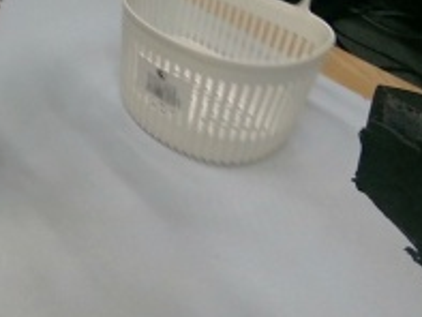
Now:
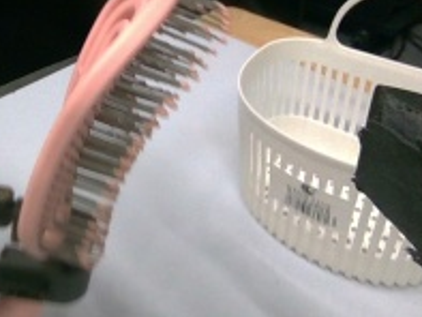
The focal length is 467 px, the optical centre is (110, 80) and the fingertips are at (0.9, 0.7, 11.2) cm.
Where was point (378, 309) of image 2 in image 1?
[206, 179]
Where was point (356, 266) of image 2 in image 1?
[193, 144]
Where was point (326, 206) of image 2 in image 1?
[173, 89]
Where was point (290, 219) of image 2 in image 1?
[151, 106]
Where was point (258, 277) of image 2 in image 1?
[118, 151]
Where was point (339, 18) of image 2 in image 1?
out of view
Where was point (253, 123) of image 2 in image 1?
[129, 20]
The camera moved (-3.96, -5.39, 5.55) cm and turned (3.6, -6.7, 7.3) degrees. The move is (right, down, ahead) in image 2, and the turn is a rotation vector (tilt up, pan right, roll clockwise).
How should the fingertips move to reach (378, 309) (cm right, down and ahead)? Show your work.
Match in image 1: (206, 179)
Lens distortion: small
Corrected for the turn = (206, 179) rotated by (-3.6, 6.7, -7.3) degrees = (281, 197)
Shift in y = 197 − 309 = -112 px
Pixels from centre = 197 − 80 = 117 px
Depth = (focal length × move down − pixels from centre × move ahead) / shift = (467 × (-5.39) − 117 × 5.55) / (-112) = (-2517.13 − 649.35) / (-112) = -3166.48 / (-112) = 28.3 cm
Right of the camera ≈ 16.4 cm
Down from the camera ≈ 14.0 cm
Offset = (right, down, depth) − fingertips = (16.4, 14.0, 28.3) − (0.9, 0.7, 11.2) = (15.5, 13.3, 17.1) cm
Between the fingers? no
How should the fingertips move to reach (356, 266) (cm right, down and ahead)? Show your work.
Match in image 1: (193, 144)
Lens distortion: small
Corrected for the turn = (193, 144) rotated by (-3.6, 6.7, -7.3) degrees = (262, 161)
Shift in y = 161 − 266 = -105 px
Pixels from centre = 161 − 80 = 81 px
Depth = (focal length × move down − pixels from centre × move ahead) / shift = (467 × (-5.39) − 81 × 5.55) / (-105) = (-2517.13 − 449.55) / (-105) = -2966.68 / (-105) = 28.3 cm
Right of the camera ≈ 15.0 cm
Down from the camera ≈ 11.4 cm
Offset = (right, down, depth) − fingertips = (15.0, 11.4, 28.3) − (0.9, 0.7, 11.2) = (14.1, 10.7, 17.1) cm
Between the fingers? no
